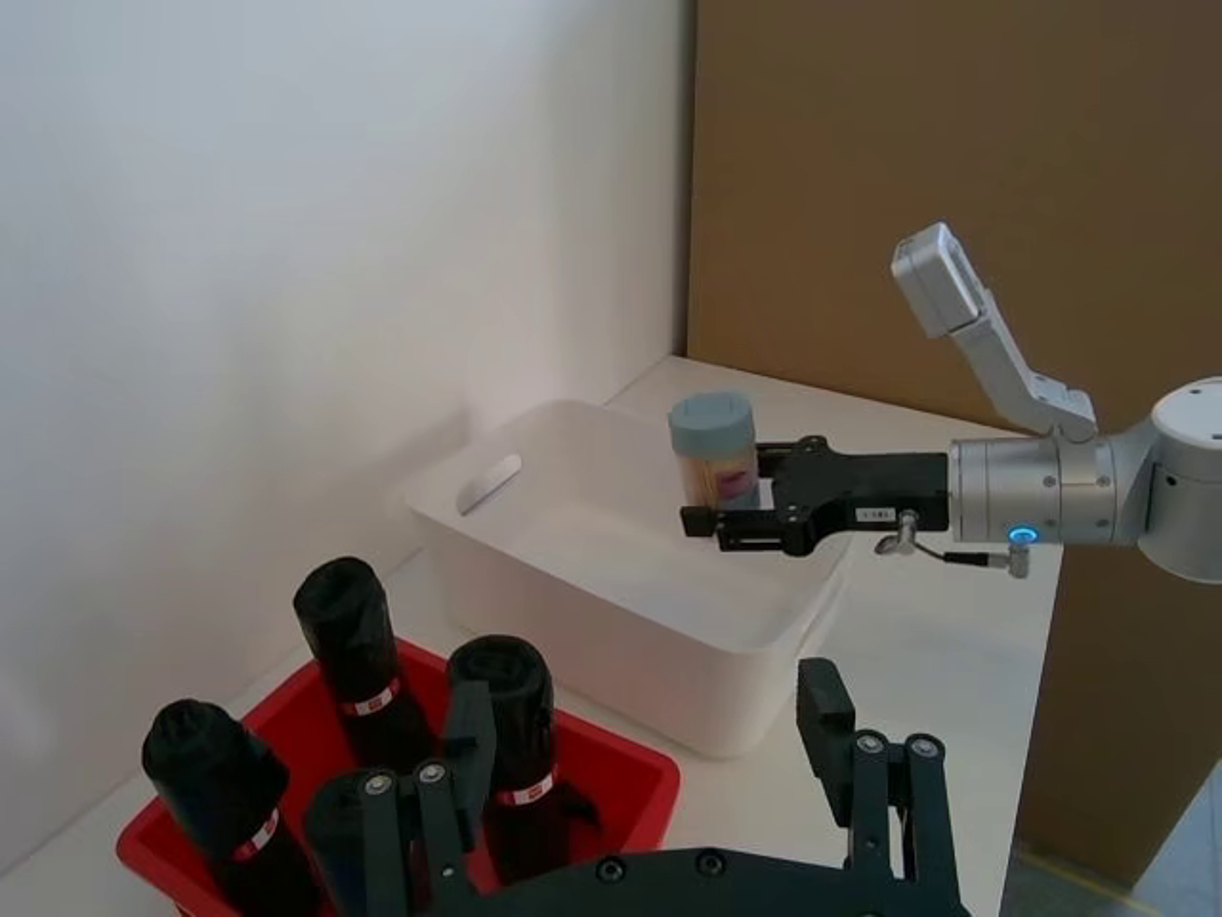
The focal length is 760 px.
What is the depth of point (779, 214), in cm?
84.3
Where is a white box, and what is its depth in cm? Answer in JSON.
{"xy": [684, 635], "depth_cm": 42.2}
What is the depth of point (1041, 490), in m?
0.370
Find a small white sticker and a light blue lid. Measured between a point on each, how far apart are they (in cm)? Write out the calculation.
Small white sticker: at (881, 514), depth: about 41.0 cm
Light blue lid: at (711, 425), depth: about 42.7 cm
Difference in the image plane: about 10.3 cm
Depth difference = 42.7 - 41.0 = 1.7 cm
Total distance = sqrt(difference in the image plane^2 + depth difference^2) = sqrt(10.3^2 + 1.7^2) = 10.4 cm
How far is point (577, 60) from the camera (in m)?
0.680
